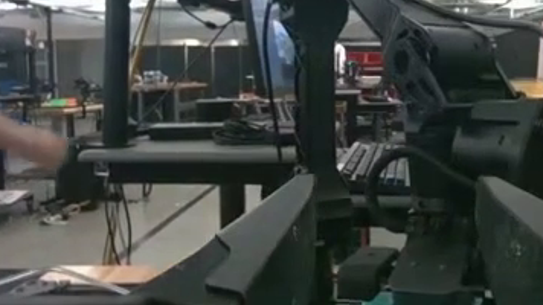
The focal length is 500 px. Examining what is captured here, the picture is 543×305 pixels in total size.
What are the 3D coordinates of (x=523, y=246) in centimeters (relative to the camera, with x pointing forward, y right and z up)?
(7.8, 4.2, -1.6)

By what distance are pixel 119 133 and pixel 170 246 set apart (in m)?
2.335

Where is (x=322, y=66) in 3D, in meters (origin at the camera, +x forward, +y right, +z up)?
(0.563, 0.060, 0.100)

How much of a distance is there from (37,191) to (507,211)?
15.071 feet

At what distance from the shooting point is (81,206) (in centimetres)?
407.9

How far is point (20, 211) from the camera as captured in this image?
13.166 ft

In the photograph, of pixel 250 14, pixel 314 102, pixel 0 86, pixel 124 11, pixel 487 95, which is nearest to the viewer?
pixel 487 95

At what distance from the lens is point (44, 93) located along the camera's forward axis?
431.2 centimetres

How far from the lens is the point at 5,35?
3.888m

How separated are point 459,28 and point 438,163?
110 mm

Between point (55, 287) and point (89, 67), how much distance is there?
4565mm

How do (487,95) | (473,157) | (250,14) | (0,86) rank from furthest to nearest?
(0,86) > (250,14) > (487,95) > (473,157)

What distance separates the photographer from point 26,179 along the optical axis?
4.384m

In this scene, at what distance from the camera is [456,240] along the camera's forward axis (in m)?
0.331

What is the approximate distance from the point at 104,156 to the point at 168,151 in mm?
122

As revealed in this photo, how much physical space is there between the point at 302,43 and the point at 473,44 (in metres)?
0.240

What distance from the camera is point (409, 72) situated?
34.9 cm

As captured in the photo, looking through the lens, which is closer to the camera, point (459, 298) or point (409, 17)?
point (459, 298)

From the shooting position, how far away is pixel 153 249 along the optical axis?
127.35 inches

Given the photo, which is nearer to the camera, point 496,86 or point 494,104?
point 494,104

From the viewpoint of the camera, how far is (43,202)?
405.0 centimetres

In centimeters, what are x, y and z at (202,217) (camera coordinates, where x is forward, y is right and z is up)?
(379.7, -48.2, -46.4)

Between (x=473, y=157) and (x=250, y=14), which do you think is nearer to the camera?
(x=473, y=157)
